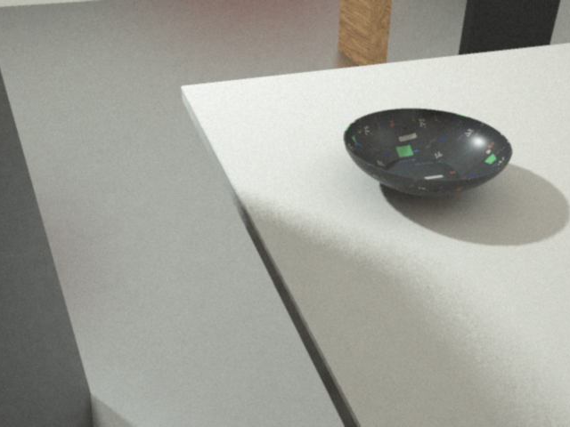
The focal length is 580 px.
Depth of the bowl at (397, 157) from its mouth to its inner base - 5.0 centimetres
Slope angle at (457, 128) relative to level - 53 degrees
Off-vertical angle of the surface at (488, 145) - 40 degrees
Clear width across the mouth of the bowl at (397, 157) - 20.0 centimetres
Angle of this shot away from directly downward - 57 degrees
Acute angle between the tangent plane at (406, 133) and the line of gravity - 50 degrees
